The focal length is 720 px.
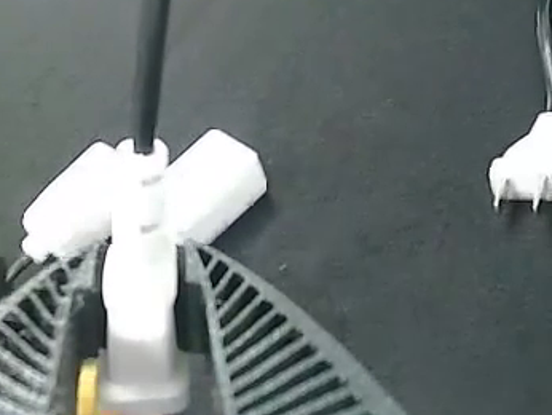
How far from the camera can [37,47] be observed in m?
0.423

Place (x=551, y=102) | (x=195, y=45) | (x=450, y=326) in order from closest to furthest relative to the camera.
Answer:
(x=450, y=326) < (x=551, y=102) < (x=195, y=45)

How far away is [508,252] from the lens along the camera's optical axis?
26.1cm

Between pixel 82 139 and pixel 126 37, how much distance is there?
0.266 ft

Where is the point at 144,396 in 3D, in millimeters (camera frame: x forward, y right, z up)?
(118, -21, -31)

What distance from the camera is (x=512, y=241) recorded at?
264mm

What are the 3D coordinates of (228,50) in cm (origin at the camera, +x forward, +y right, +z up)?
(37.4, -2.4, 8.2)

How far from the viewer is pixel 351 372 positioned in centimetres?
9.8

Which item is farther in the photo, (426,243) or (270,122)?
(270,122)

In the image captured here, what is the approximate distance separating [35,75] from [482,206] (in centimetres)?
26.0

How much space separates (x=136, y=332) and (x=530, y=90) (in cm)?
23.7

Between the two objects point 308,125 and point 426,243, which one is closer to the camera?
point 426,243

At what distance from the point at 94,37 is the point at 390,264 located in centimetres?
23.9

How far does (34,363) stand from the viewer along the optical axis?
0.099 metres

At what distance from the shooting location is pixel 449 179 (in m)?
0.287

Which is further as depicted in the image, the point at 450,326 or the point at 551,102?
the point at 551,102

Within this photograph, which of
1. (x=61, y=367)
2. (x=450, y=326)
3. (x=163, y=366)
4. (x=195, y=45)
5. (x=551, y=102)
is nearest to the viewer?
(x=61, y=367)

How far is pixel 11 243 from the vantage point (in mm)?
321

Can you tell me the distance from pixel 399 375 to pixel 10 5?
36.5 cm

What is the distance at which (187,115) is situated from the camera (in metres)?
0.349

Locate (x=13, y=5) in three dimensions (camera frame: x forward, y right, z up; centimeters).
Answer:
(46.5, -17.5, 13.5)

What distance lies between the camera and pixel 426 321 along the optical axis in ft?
0.825

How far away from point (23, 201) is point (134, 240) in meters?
0.240
